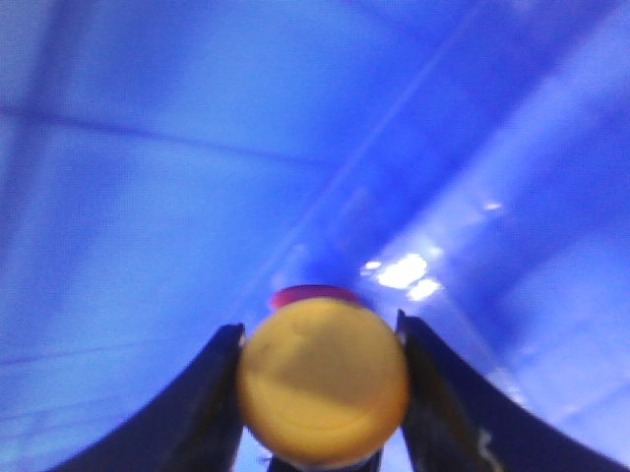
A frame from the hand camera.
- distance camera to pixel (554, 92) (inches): 6.7
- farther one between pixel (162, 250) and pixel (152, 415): pixel (162, 250)
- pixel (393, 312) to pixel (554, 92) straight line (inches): 4.1
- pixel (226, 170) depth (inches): 7.6
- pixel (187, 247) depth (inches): 8.7
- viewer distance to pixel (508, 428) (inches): 2.8
